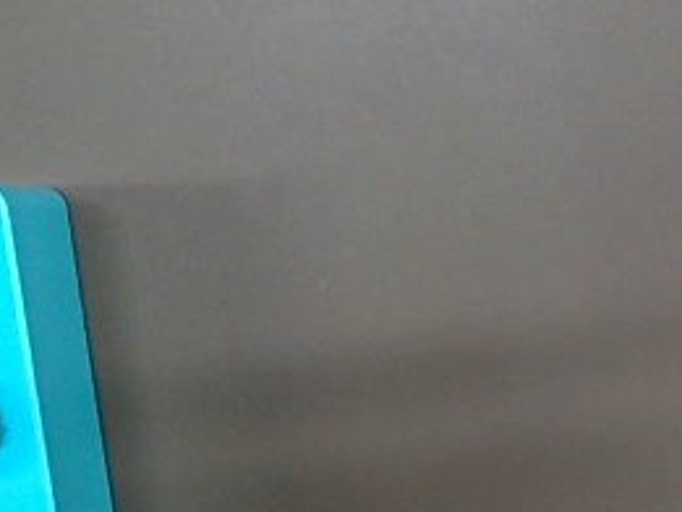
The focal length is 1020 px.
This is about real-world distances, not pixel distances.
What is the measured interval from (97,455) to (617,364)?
0.963 ft

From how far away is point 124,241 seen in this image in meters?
0.573

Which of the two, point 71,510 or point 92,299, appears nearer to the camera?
point 71,510

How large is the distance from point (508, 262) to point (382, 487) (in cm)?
14.8

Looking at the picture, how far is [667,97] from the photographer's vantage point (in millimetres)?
537

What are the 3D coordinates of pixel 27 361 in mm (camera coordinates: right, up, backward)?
(-145, -49, -484)

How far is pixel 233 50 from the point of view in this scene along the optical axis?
55.2cm

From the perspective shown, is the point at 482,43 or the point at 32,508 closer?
the point at 482,43

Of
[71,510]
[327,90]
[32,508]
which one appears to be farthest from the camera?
[32,508]

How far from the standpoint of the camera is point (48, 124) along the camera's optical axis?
0.566 m

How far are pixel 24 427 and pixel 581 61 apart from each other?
374 millimetres

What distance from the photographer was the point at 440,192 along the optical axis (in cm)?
55.4

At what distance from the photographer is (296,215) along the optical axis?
1.846 feet

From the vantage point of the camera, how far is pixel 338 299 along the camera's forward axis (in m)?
0.568

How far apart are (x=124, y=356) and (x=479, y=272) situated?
0.205m

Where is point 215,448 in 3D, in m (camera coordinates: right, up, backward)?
(-0.070, -0.109, -0.587)

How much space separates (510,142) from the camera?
54.8cm

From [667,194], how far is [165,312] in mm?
286

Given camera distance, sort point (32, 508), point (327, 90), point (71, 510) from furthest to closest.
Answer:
point (32, 508) → point (327, 90) → point (71, 510)

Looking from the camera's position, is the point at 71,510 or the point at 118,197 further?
the point at 118,197

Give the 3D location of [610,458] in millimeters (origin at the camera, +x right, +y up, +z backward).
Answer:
(154, -116, -569)

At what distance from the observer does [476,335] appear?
0.565 metres
